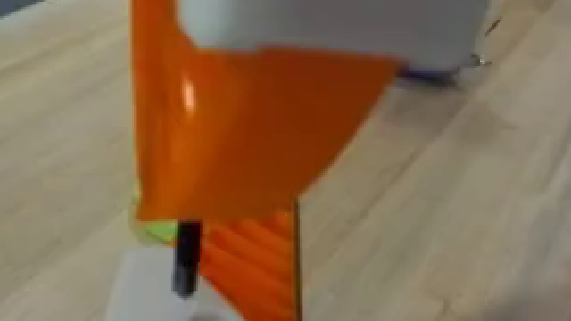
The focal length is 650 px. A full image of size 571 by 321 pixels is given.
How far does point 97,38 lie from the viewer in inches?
24.87

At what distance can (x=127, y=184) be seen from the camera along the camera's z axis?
45.4cm

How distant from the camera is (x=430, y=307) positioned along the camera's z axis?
0.37 meters

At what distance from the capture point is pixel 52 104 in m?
0.54

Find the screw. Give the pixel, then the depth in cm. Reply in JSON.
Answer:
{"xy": [188, 255], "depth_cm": 15.2}

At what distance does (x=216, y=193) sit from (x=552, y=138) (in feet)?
1.49

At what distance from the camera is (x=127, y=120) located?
1.701 feet

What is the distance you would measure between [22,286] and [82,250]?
0.04m

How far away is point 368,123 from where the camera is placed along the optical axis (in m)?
0.52

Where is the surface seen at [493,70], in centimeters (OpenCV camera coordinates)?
(19.0, -8.2, 59.1)

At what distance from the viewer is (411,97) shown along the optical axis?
55.3cm

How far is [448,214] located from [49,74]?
0.37m

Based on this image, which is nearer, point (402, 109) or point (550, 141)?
point (550, 141)

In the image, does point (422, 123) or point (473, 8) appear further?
point (422, 123)

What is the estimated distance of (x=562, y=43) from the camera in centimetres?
63.5

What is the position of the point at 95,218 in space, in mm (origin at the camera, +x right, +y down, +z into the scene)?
(-124, 38, 427)

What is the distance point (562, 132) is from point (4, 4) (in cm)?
139.3
